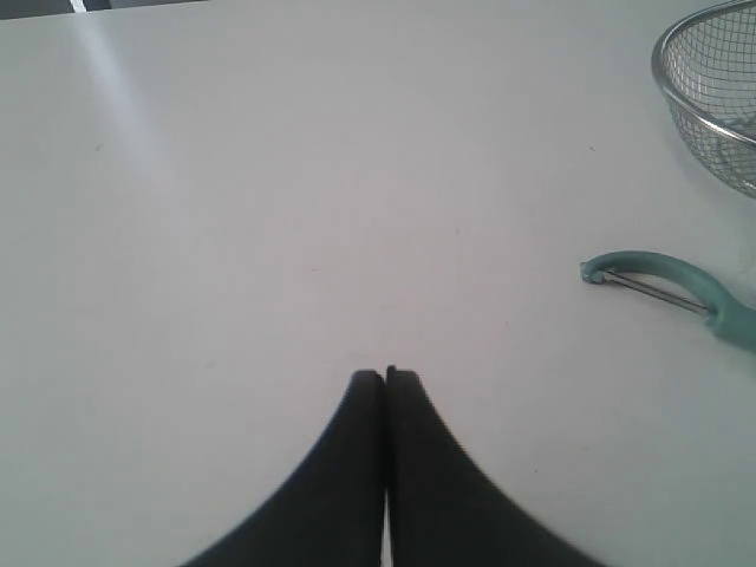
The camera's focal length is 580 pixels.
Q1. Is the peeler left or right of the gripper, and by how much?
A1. Estimate: 16.7 centimetres right.

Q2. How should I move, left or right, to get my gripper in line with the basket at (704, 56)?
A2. Hmm, right.

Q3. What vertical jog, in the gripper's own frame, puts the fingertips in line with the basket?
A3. Roughly 6.0 centimetres up.

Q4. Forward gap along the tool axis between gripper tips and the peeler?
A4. 15.2 centimetres from the fingertips.

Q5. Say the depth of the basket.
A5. About 39.4 centimetres from the camera.

